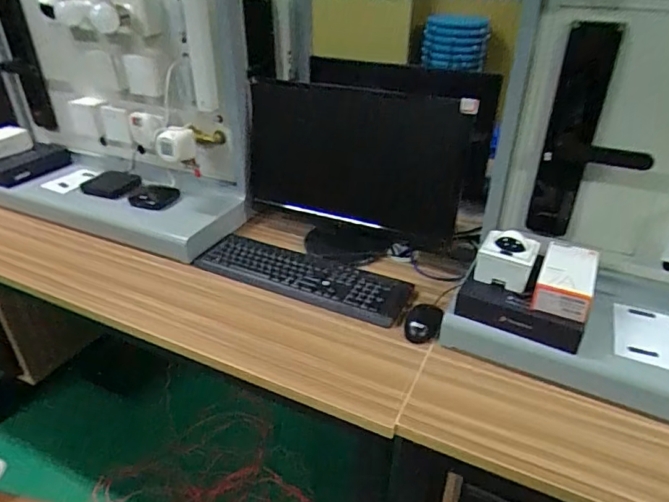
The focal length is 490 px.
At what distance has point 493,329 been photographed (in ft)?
2.78

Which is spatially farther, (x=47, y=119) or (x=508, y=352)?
(x=47, y=119)

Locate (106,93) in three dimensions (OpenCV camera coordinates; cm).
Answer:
(-61.2, -42.3, 131.3)

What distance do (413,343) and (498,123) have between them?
20.21 inches

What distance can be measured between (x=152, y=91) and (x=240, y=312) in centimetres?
63.1

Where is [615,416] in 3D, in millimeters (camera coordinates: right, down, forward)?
(436, 258, 761)

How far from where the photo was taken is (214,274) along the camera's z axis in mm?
1084

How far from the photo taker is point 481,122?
1060mm

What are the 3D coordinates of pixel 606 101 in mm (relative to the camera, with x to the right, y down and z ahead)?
(460, -252, 827)

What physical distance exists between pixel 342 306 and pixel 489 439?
366 millimetres

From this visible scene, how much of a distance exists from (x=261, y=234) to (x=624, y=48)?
860 millimetres

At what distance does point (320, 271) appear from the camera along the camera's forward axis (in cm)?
104.9

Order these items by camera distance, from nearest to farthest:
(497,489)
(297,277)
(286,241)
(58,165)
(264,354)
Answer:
1. (497,489)
2. (264,354)
3. (297,277)
4. (286,241)
5. (58,165)

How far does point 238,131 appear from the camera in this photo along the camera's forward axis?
1213 mm

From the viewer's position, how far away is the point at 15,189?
1.31 metres

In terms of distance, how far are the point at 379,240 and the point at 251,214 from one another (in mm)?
335

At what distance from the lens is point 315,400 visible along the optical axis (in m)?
0.80

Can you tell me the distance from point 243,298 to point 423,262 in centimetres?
43.0

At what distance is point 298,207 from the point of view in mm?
1214

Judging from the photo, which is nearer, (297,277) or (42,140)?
(297,277)

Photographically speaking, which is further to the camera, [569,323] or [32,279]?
[32,279]

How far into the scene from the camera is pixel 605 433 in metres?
0.74

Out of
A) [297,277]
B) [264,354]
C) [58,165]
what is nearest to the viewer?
[264,354]
